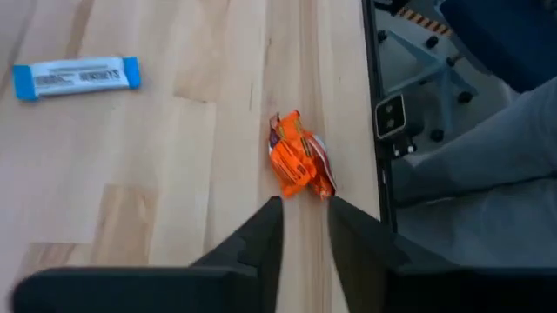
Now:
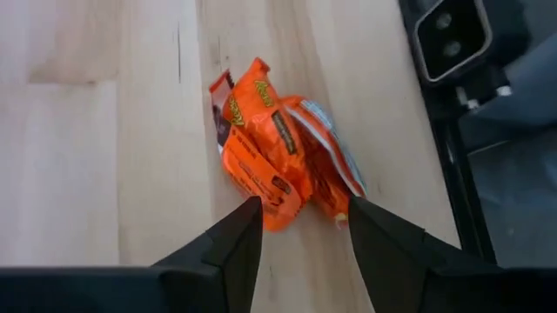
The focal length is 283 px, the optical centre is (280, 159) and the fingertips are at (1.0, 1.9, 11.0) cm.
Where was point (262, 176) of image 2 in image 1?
[292, 164]
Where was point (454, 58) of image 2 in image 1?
[390, 127]
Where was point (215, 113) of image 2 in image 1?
[271, 131]
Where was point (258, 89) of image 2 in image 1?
[294, 124]
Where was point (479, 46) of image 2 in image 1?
[402, 124]
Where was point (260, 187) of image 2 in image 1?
[290, 169]
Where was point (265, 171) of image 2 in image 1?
[294, 162]
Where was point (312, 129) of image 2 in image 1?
[317, 150]
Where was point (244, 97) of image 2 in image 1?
[287, 127]
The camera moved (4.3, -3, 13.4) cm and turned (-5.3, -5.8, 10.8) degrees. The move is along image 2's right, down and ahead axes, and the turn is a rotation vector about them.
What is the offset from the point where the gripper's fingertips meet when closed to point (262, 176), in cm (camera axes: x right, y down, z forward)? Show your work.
In image 1: (292, 164)
Lens distortion: small
With the camera's turn undone = (292, 164) rotated by (5.3, 5.8, -10.8) degrees = (319, 133)
Shift in x = 319 − 262 = 57 px
Pixels from centre = 319 − 280 = 39 px
Depth = (focal length × move right − pixels from centre × move ahead) / shift = (283 × 4.3 − 39 × 13.4) / 57 = (1216.9 − 522.6) / 57 = 694.3 / 57 = 12.2 cm
Right of the camera = (x − centre x) × depth / focal length = (262 − 280) × 12.2 / 283 = -0.8 cm
Down from the camera = (y − centre y) × depth / focal length = (176 − 159) × 12.2 / 283 = 0.7 cm
From the fingertips = (right, down, depth) − fingertips = (-0.8, 0.7, 12.2) − (1.0, 1.9, 11.0) = (-1.8, -1.2, 1.2) cm
Would closing now pinch that exact spot? no
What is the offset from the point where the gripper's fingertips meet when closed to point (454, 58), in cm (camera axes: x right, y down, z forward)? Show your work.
In image 1: (390, 127)
Lens distortion: small
With the camera's turn undone = (390, 127) rotated by (5.3, 5.8, -10.8) degrees = (416, 74)
Shift in x = 416 − 454 = -38 px
Pixels from centre = 416 − 280 = 136 px
Depth = (focal length × move right − pixels from centre × move ahead) / shift = (283 × 4.3 − 136 × 13.4) / (-38) = (1216.9 − 1822.4) / (-38) = -605.5 / (-38) = 15.9 cm
Right of the camera = (x − centre x) × depth / focal length = (454 − 280) × 15.9 / 283 = 9.8 cm
Down from the camera = (y − centre y) × depth / focal length = (58 − 159) × 15.9 / 283 = -5.7 cm
From the fingertips = (right, down, depth) − fingertips = (9.8, -5.7, 15.9) − (1.0, 1.9, 11.0) = (8.8, -7.6, 4.9) cm
Would closing now pinch that exact spot? no
